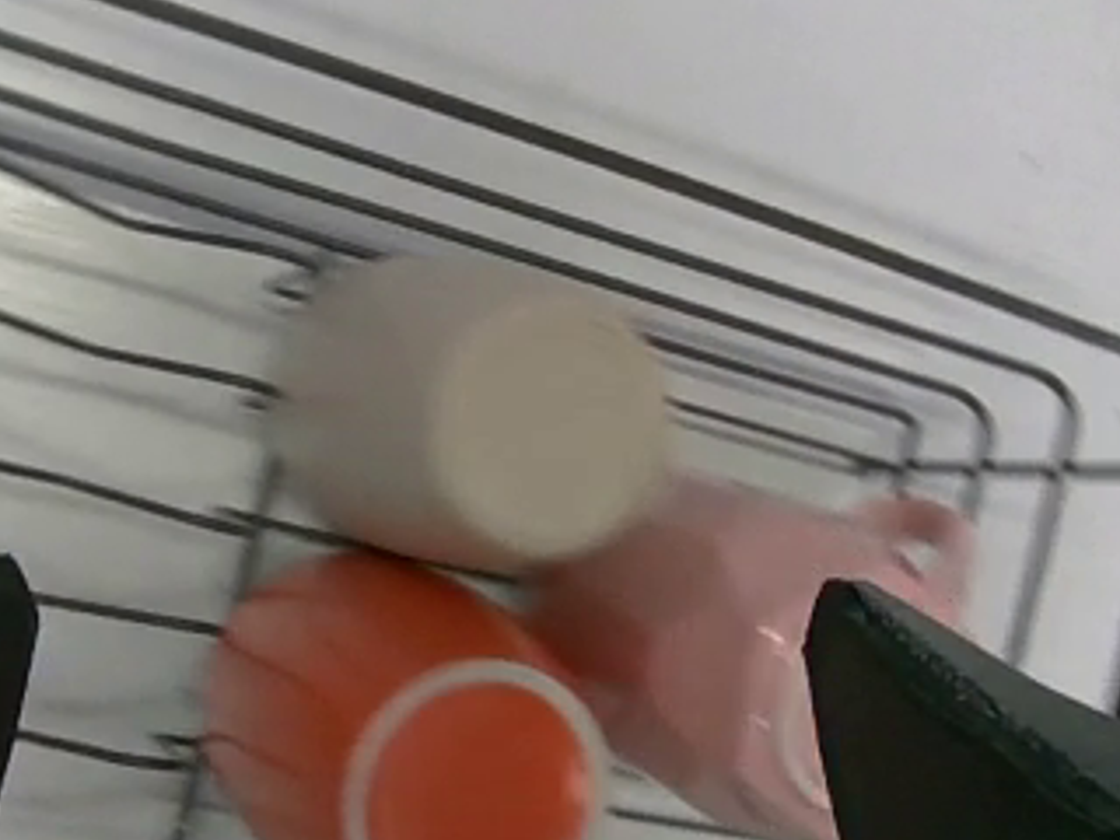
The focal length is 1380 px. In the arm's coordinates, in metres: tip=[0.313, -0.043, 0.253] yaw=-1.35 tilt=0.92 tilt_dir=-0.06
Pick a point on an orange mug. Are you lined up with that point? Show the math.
Orange mug: at (400, 743)
Where the gripper would land if lowered vertically: (155, 496)
Offset right in the image: about 0.033 m
Offset up in the image: about -0.042 m
Image right, in the arm's axes = (cos(yaw), sin(yaw)) = (cos(-1.35), sin(-1.35)) = (0.219, -0.976)
Image up, in the arm's axes = (-sin(yaw), cos(yaw)) = (0.976, 0.219)
Move = offset right * image right + offset up * image up = 0.033 * (0.219, -0.976) + (-0.042) * (0.976, 0.219) = (-0.034, -0.041) m
Goal = tip + move = (0.313, -0.043) + (-0.034, -0.041) = (0.279, -0.084) m
Distance to move = sqrt((-0.034)^2 + (-0.041)^2) = 0.053 m
Lined up (within 0.02 m)? 0.053 >= 0.02, so no
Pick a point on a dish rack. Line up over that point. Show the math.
Dish rack: at (131, 169)
Where the gripper would land if lowered vertically: (155, 496)
Offset right in the image: about -0.008 m
Offset up in the image: about 0.089 m
Image right, in the arm's axes = (cos(yaw), sin(yaw)) = (cos(-1.35), sin(-1.35)) = (0.219, -0.976)
Image up, in the arm's axes = (-sin(yaw), cos(yaw)) = (0.976, 0.219)
Move = offset right * image right + offset up * image up = -0.008 * (0.219, -0.976) + 0.089 * (0.976, 0.219) = (0.085, 0.027) m
Goal = tip + move = (0.313, -0.043) + (0.085, 0.027) = (0.398, -0.016) m
Distance to move = sqrt(0.085^2 + 0.027^2) = 0.089 m
Lined up to begin with (within 0.02 m)? 0.089 >= 0.02, so no
